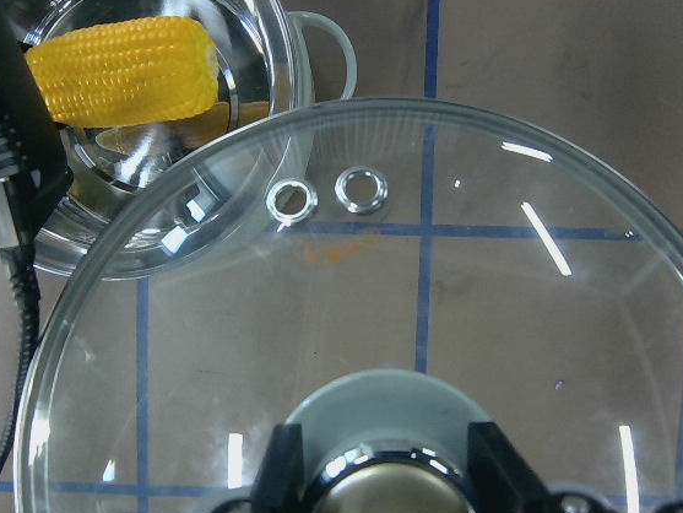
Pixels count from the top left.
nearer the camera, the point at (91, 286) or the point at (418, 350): The point at (91, 286).
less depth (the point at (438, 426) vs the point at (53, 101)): The point at (438, 426).
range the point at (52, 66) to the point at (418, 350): 33.9 cm.
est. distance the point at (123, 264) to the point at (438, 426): 13.6 cm.
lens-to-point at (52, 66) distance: 28.6 cm.
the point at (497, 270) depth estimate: 46.9 cm.
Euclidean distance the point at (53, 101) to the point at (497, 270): 34.2 cm.
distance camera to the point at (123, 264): 22.1 cm.
